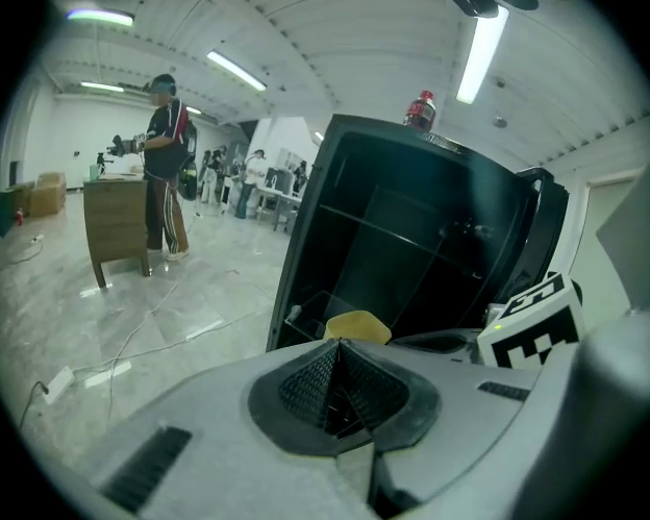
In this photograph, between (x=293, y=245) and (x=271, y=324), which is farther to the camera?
(x=271, y=324)

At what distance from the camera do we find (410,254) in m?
0.480

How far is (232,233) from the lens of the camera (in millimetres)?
2288

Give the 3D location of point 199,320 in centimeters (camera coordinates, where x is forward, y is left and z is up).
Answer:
(83.6, 81.2, -38.7)

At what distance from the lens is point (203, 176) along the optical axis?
10.463 feet

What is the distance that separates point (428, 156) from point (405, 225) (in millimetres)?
285

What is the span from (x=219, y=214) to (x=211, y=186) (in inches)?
48.39

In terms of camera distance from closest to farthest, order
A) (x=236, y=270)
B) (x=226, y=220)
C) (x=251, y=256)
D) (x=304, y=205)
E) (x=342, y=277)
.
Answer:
(x=304, y=205)
(x=342, y=277)
(x=236, y=270)
(x=251, y=256)
(x=226, y=220)

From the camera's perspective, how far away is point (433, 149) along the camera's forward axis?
0.556 feet

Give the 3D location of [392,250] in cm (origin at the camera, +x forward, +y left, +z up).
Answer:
(50.7, -22.8, 3.2)

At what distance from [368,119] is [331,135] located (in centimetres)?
6.8

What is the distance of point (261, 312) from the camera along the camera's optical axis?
1.138 meters

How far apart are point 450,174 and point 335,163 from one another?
199mm

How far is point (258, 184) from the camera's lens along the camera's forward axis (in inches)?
122.65

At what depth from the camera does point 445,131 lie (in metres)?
1.702

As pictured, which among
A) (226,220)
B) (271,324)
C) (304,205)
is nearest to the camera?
(304,205)

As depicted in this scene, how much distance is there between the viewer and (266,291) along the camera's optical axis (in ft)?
4.532

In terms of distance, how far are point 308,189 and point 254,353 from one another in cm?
95.1

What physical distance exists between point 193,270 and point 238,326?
0.764m

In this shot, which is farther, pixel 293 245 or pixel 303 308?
pixel 303 308

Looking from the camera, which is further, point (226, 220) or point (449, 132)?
point (226, 220)

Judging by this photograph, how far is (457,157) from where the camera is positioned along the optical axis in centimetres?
15.6

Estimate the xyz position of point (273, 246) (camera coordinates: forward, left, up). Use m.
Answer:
(2.385, 0.800, 0.210)
